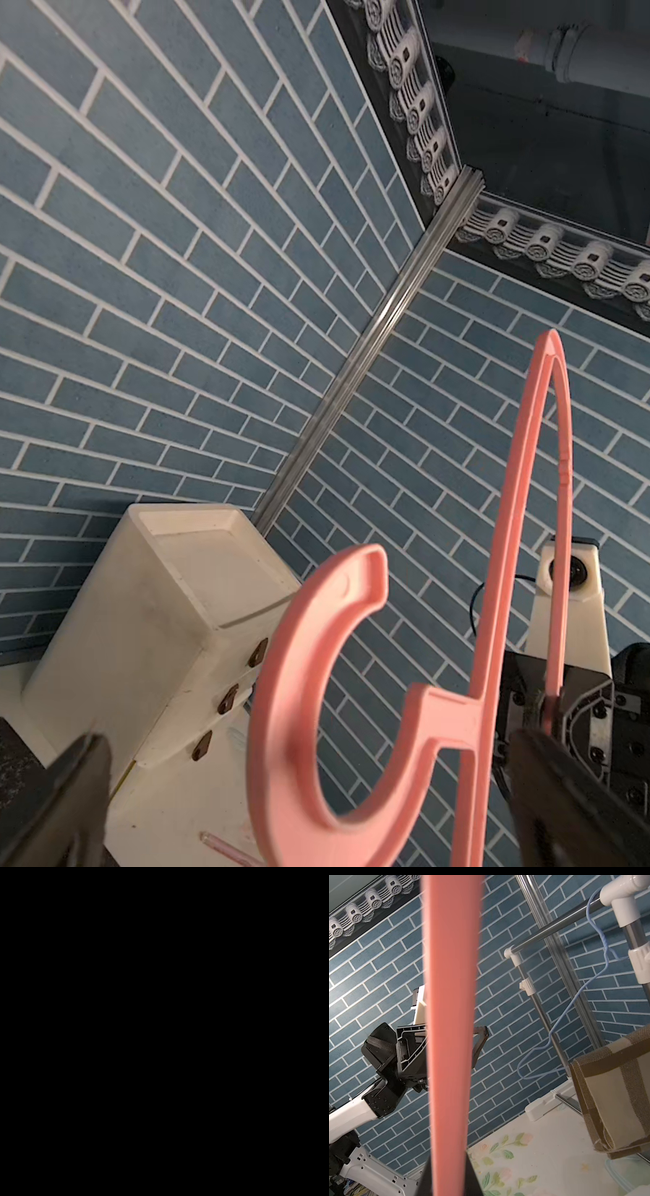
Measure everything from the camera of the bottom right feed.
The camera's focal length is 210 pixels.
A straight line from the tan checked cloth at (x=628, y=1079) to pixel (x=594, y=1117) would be 8.6cm long.
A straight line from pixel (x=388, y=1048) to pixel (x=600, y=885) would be 60.6cm long.
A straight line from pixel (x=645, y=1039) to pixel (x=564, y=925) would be 22.7cm long.
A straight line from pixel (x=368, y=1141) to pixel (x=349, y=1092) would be 21.3cm long.
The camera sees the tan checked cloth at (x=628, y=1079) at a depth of 41.0cm.
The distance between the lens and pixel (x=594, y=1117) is 43.4cm.
